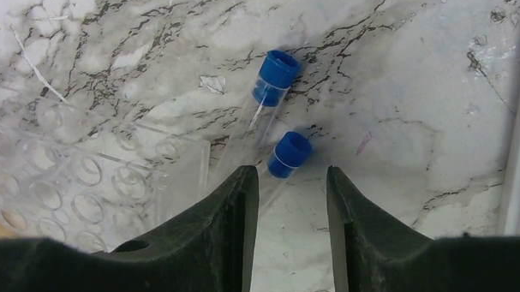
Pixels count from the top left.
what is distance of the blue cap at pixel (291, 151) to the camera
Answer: 14.6 cm
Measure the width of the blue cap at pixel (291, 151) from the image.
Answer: 1.2 cm
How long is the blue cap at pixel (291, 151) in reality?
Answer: 2.0 cm
